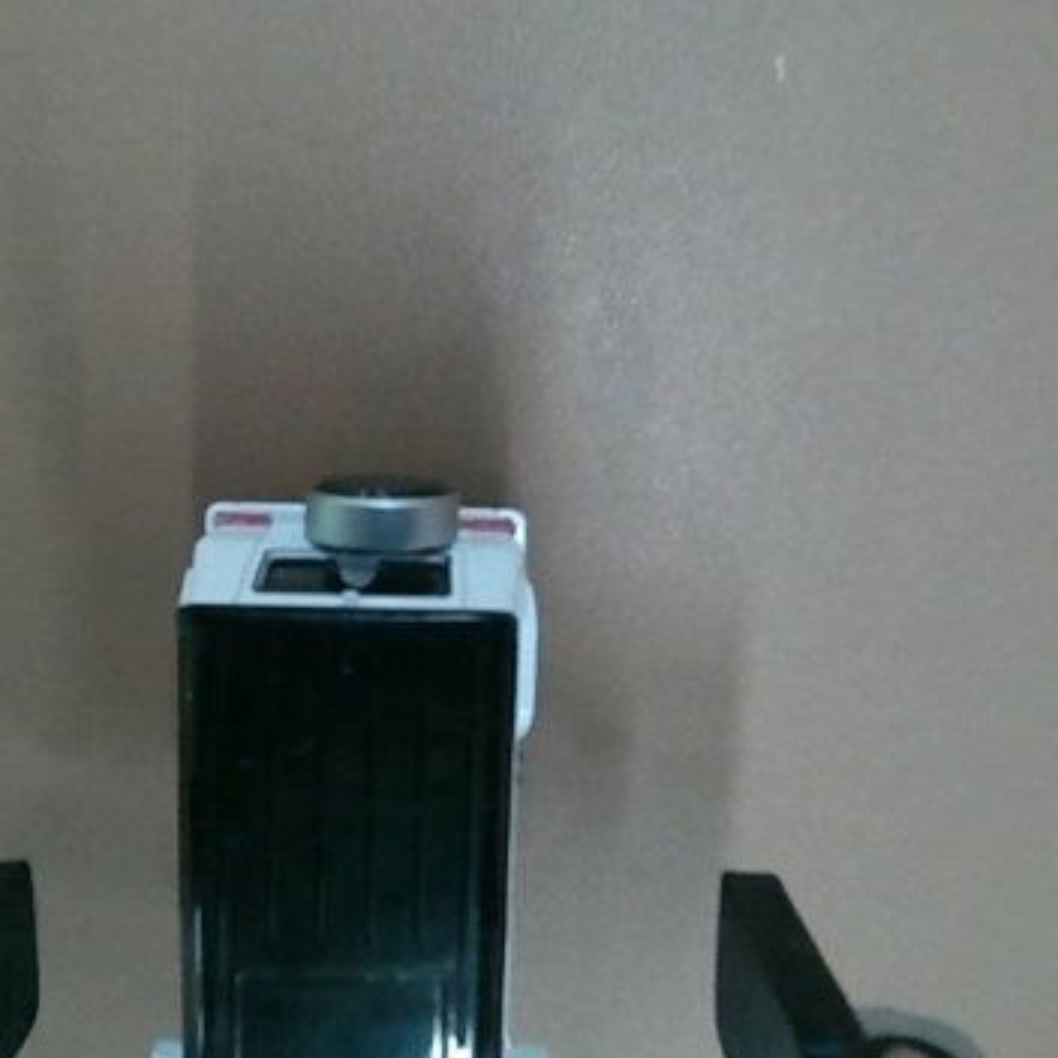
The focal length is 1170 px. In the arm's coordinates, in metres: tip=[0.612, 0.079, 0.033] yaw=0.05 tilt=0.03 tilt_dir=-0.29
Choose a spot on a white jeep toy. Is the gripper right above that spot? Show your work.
White jeep toy: pixel (350, 810)
Going straight down, the gripper lands at: (387, 900)
Offset right in the image ≈ -0.003 m
Offset up in the image ≈ 0.024 m
Image right, in the arm's axes = (cos(yaw), sin(yaw)) = (cos(0.05), sin(0.05)) = (0.999, 0.050)
Image up, in the arm's axes = (-sin(yaw), cos(yaw)) = (-0.050, 0.999)
Move = offset right × image right + offset up × image up = -0.003 × (0.999, 0.050) + 0.024 × (-0.050, 0.999) = (-0.004, 0.024) m
New position = tip + move = (0.612, 0.079) + (-0.004, 0.024) = (0.608, 0.103) m
Distance to move = √((-0.004)² + 0.024²) = 0.024 m
Lined up (within 0.02 m)? 0.024 ≥ 0.02, so no
